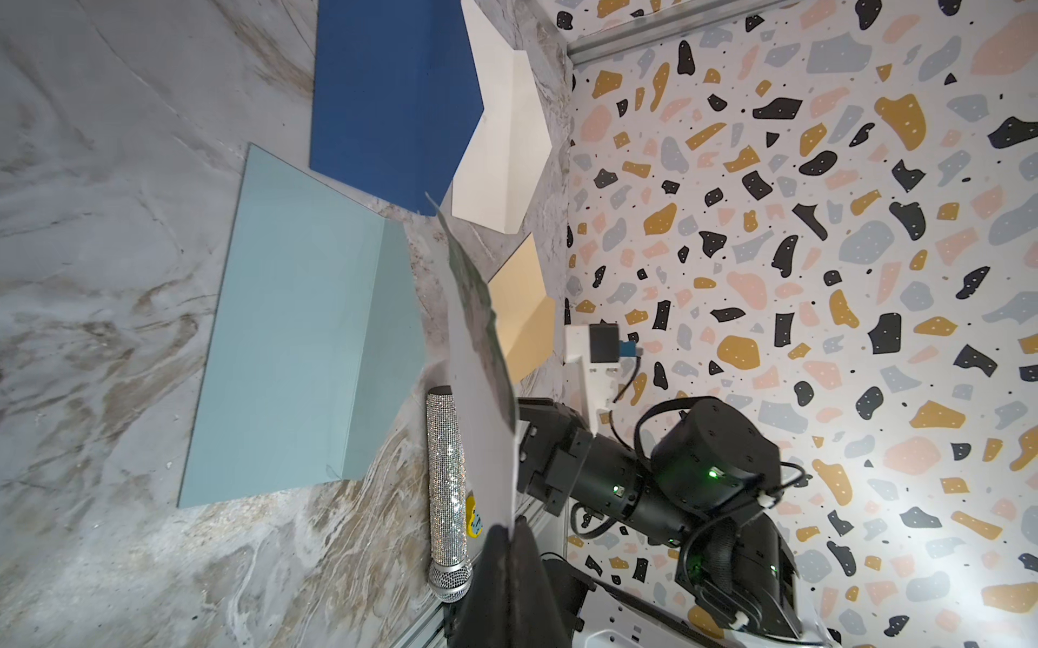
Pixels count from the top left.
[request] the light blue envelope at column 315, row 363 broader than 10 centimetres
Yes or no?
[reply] Yes.
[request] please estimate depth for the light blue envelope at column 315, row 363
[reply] 11.2 inches.
